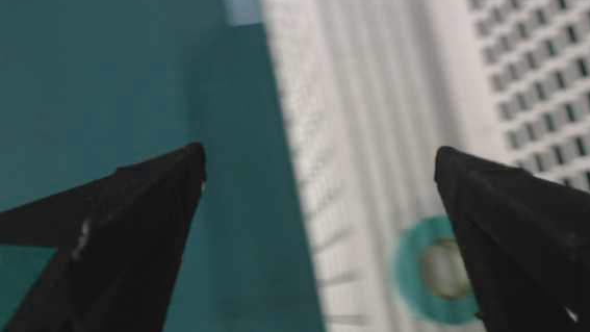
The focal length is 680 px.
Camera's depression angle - 73°
